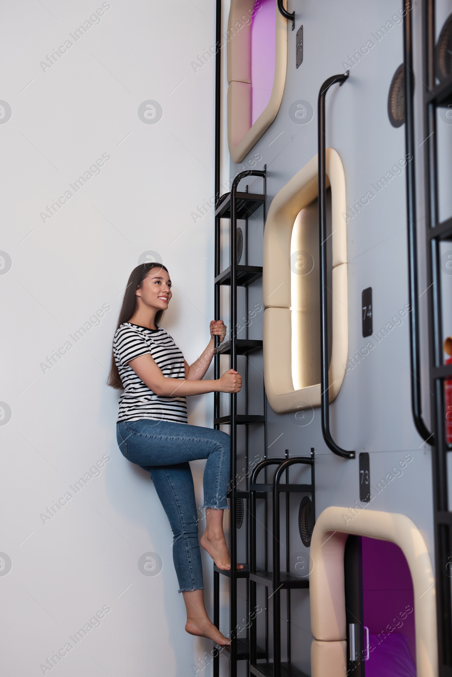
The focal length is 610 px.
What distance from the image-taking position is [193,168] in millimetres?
3395

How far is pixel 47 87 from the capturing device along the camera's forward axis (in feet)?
10.5

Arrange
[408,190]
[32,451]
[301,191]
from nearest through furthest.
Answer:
[408,190] → [301,191] → [32,451]

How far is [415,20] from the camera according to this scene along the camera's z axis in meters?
1.62

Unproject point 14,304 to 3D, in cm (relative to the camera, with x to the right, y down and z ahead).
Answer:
(-103, -17, 299)

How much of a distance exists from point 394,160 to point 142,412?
150 cm

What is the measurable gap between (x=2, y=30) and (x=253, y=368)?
2.17 meters

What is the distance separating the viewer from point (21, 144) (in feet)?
10.2

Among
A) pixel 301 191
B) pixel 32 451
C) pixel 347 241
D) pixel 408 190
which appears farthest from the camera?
pixel 32 451

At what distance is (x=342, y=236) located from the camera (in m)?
2.02

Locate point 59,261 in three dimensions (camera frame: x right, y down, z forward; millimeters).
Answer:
(-840, -390, 3084)

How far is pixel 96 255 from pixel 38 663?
193cm

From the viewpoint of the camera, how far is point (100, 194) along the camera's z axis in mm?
3209

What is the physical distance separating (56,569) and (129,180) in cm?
198

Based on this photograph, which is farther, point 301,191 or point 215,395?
point 215,395

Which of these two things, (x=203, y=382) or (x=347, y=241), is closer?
(x=347, y=241)

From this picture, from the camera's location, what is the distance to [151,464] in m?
2.67

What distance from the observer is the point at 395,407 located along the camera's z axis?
1696mm

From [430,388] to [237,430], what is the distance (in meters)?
1.83

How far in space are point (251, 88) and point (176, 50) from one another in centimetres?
48

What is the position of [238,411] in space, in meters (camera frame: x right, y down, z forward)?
(0.06, 0.38, 3.16)

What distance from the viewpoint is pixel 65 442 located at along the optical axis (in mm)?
2949
